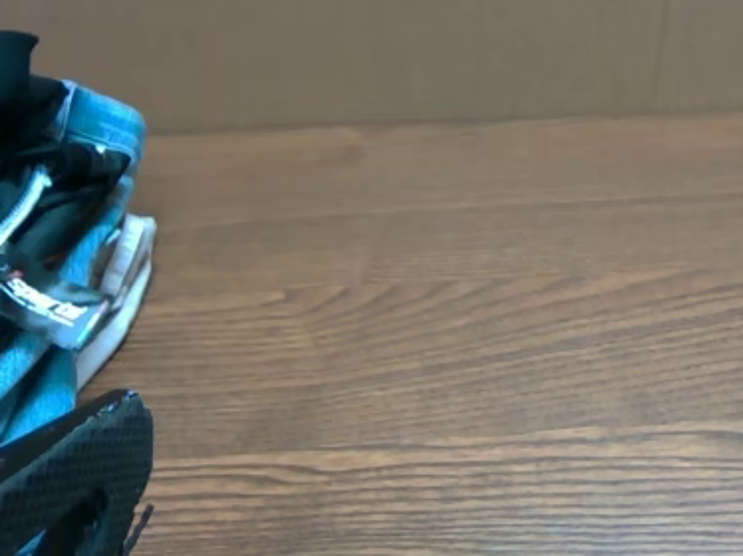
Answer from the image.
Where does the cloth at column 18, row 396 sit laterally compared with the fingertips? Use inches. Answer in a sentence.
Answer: The TCP must translate sideways to align with the cloth at column 18, row 396, by 7 inches left.
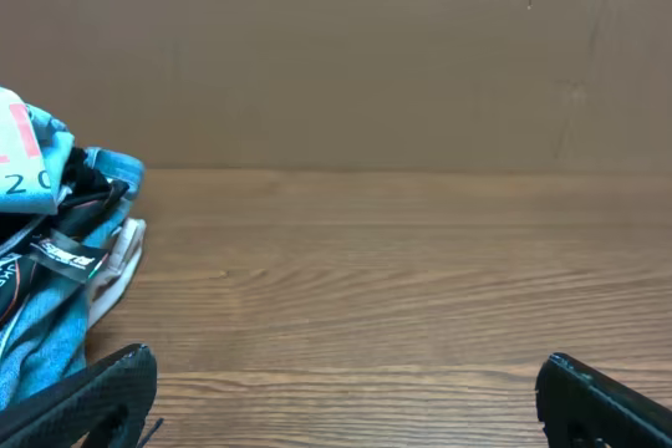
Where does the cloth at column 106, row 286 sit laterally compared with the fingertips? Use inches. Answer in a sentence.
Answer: The TCP must translate sideways to align with the cloth at column 106, row 286, by 8 inches left.
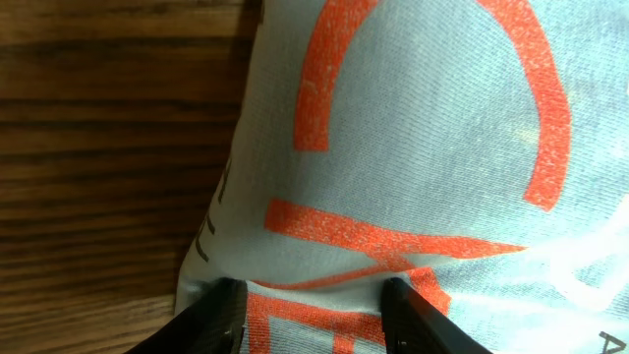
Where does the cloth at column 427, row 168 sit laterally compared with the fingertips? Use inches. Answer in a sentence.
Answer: The TCP must translate sideways to align with the cloth at column 427, row 168, by 1 inch right.
